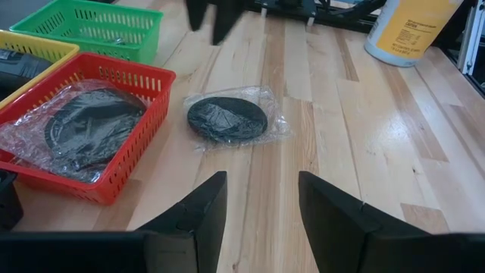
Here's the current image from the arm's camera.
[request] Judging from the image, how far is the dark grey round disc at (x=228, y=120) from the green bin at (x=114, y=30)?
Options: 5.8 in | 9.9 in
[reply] 9.9 in
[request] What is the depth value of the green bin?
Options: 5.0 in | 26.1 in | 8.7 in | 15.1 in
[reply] 15.1 in
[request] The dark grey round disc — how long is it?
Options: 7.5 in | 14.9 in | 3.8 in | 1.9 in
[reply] 3.8 in
